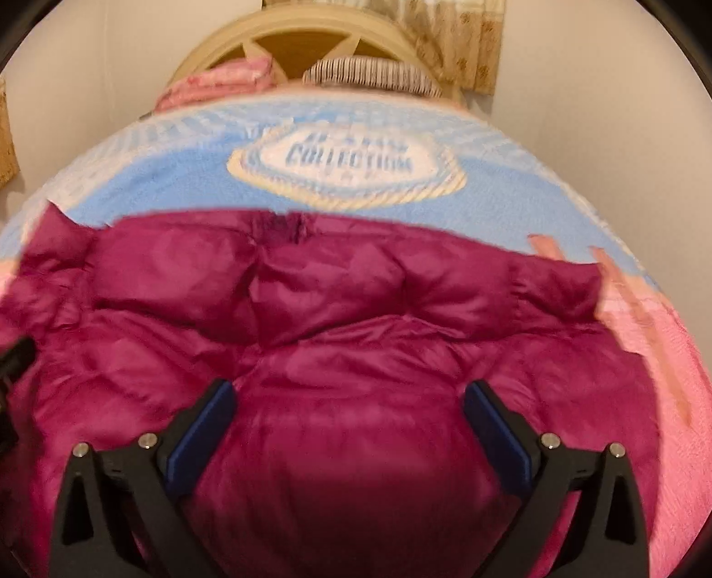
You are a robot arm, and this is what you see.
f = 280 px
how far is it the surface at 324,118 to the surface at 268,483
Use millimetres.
613mm
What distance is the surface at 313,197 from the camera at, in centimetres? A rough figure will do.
26cm
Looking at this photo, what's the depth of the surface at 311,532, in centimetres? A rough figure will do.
6cm
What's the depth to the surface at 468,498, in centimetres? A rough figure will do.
7cm
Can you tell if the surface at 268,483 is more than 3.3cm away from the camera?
yep
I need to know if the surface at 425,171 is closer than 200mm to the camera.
nope
